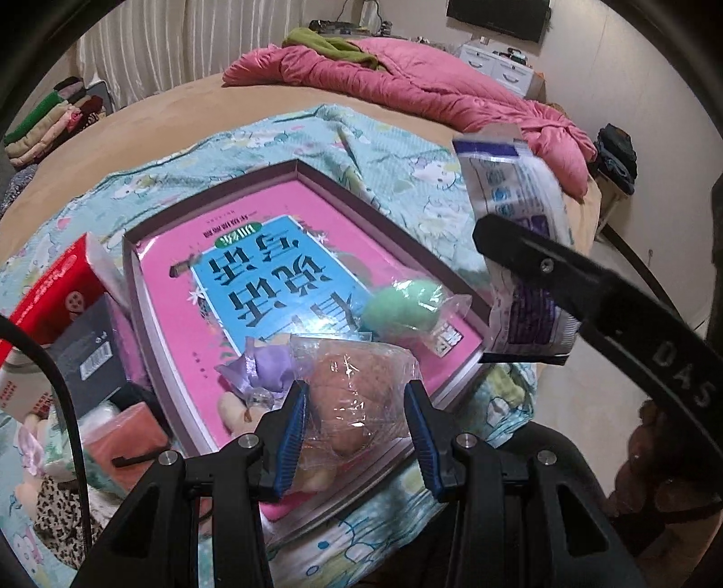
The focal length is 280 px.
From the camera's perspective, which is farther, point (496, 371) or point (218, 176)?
point (218, 176)

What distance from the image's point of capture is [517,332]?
10.0 cm

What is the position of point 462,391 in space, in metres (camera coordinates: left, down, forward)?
(-0.067, 0.049, 0.167)

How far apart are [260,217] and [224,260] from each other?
6.6 cm

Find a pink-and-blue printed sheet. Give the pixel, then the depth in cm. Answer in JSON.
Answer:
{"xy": [253, 276], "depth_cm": 21.9}

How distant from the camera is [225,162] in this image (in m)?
0.339

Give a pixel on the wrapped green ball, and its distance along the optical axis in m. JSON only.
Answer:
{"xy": [404, 305], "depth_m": 0.175}

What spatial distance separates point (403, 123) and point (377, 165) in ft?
0.916

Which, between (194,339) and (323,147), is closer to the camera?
(194,339)

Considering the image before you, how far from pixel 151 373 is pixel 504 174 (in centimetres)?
21.7

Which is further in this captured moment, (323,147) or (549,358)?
(323,147)

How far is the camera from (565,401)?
26.77 inches

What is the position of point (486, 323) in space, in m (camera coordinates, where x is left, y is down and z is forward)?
(-0.101, 0.006, 0.204)

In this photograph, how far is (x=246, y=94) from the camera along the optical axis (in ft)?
1.939

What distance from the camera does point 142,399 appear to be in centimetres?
11.7

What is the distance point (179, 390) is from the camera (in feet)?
0.521

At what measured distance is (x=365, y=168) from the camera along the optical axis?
328mm

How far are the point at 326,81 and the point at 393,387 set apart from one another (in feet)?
2.893

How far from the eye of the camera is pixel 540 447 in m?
0.174

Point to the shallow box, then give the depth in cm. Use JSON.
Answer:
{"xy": [312, 176], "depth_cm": 28.5}
